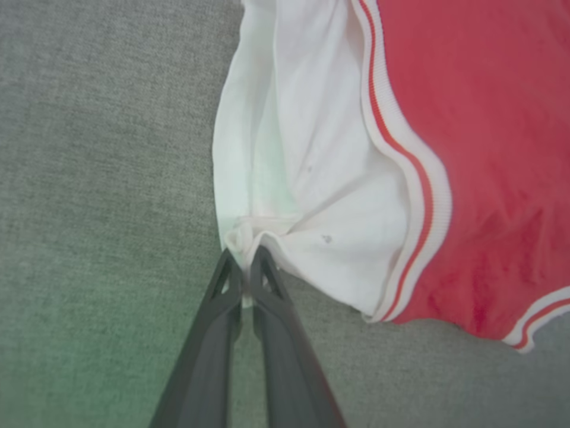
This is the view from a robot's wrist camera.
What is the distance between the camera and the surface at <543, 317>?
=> 0.156 meters
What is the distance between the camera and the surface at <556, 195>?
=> 0.162 meters
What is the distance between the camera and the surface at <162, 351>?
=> 0.094 meters
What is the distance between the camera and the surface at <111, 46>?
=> 0.094 meters
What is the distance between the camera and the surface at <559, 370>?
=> 0.168 meters
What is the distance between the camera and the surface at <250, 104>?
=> 0.102 meters
